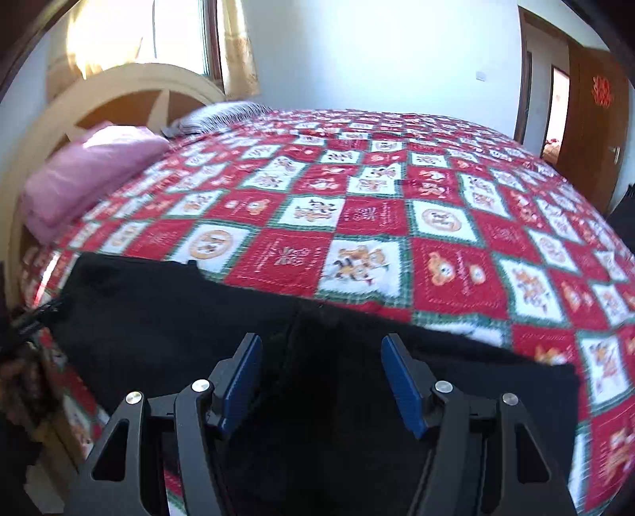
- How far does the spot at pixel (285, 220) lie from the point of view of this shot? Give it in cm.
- About 29.6 centimetres.
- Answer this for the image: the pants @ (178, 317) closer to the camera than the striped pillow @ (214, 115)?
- Yes.
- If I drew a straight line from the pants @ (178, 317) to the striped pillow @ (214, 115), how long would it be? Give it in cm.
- About 125.7 centimetres.
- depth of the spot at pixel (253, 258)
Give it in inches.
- About 9.6 inches.
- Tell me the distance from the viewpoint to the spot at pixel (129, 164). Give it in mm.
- About 541 millimetres.
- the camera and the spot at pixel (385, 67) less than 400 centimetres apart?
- Yes.
